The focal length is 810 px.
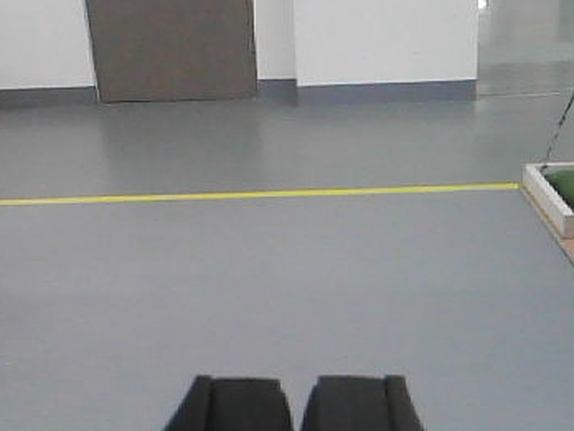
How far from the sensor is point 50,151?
3792mm

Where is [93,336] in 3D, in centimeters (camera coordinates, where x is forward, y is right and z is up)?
(207.9, -49.1, -30.5)

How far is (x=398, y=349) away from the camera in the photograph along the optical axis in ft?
6.341

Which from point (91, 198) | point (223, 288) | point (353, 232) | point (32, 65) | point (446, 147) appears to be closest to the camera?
point (223, 288)

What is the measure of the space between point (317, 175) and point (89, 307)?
4.125 ft

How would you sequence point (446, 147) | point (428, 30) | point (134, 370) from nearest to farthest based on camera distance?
1. point (134, 370)
2. point (446, 147)
3. point (428, 30)

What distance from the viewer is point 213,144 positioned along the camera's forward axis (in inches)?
147.05

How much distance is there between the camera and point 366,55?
4273 mm

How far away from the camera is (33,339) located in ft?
6.814

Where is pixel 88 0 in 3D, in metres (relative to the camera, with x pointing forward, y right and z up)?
(4.460, -1.072, 1.159)

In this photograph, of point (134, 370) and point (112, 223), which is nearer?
point (134, 370)

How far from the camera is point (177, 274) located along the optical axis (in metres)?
2.402

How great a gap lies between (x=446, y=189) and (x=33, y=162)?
181.7 cm

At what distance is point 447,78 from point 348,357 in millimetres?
2711

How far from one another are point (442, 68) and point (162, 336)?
2.723m

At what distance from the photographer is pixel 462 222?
2670 mm

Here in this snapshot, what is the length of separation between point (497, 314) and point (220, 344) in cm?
70.5

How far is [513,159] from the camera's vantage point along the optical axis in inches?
128.75

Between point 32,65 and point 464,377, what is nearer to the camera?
point 464,377

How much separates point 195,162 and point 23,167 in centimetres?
74.2

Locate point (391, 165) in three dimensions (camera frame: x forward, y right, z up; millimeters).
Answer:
(3286, 422, 200)

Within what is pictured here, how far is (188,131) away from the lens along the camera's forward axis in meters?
3.992
